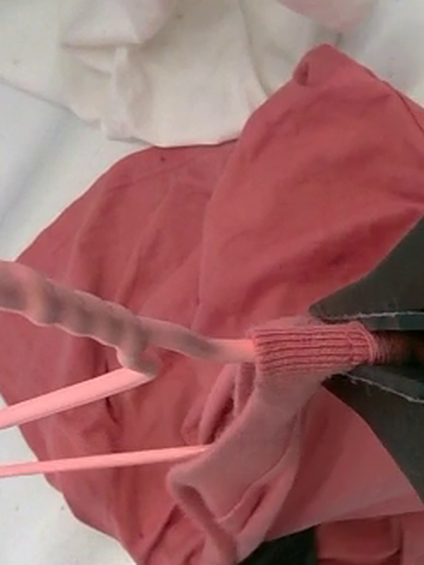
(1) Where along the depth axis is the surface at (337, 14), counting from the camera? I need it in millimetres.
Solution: The depth at the surface at (337, 14) is 325 mm.
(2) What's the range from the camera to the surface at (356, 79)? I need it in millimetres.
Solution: The estimated depth of the surface at (356, 79) from the camera is 381 mm.
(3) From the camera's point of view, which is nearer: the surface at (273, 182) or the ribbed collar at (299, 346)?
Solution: Of the two, the surface at (273, 182) and the ribbed collar at (299, 346), the one nearest the camera is the ribbed collar at (299, 346).
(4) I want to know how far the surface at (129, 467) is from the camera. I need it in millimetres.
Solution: In camera coordinates, the surface at (129, 467) has a depth of 472 mm.
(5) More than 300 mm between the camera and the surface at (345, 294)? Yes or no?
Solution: No.
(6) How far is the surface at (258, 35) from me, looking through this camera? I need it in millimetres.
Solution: From where the picture was taken, the surface at (258, 35) is about 454 mm away.
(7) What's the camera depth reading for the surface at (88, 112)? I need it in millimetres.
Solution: Relative to the camera, the surface at (88, 112) sits at a depth of 514 mm.
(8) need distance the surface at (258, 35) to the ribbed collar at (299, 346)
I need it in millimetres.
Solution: A string stretched from the surface at (258, 35) to the ribbed collar at (299, 346) would measure 389 mm.
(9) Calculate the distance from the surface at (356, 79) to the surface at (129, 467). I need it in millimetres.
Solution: Straight-line distance, the surface at (356, 79) to the surface at (129, 467): 297 mm.
